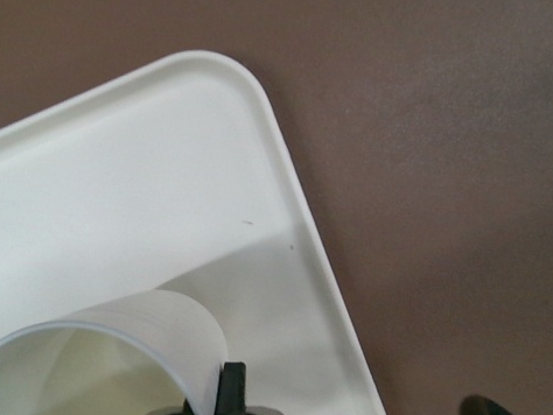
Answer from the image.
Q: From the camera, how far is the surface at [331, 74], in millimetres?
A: I'd estimate 201mm.
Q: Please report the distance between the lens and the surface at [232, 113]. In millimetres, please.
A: Depth: 198mm.
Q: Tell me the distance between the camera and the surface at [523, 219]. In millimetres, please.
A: 198mm from the camera.
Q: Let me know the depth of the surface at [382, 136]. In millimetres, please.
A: Roughly 201mm from the viewpoint.
